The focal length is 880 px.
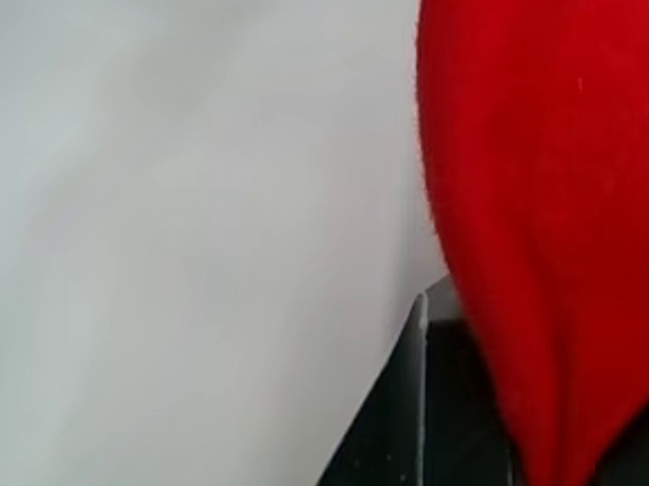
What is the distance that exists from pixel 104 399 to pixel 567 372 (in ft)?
0.340

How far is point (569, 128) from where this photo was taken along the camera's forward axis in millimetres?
69

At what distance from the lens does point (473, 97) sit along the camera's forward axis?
72 millimetres

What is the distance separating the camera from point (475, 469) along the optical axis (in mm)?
61

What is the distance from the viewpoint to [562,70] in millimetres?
71

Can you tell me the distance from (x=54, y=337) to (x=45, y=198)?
0.037 m

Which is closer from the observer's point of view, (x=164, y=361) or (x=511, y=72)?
(x=511, y=72)

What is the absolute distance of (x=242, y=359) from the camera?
145mm

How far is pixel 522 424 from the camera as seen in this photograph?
0.062m

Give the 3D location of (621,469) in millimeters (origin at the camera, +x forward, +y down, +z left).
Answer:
(60, 16, -21)

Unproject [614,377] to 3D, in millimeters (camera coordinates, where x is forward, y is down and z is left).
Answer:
(63, 10, -21)

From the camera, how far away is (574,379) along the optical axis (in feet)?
0.204

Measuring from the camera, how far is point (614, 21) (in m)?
0.074

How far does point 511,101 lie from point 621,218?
0.014m

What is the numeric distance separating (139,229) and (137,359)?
0.029 meters

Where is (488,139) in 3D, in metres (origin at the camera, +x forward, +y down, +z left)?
(0.070, -0.008, -0.013)

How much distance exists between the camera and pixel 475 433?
6.3 centimetres

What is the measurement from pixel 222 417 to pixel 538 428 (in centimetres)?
8.5

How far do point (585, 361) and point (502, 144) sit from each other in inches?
0.74
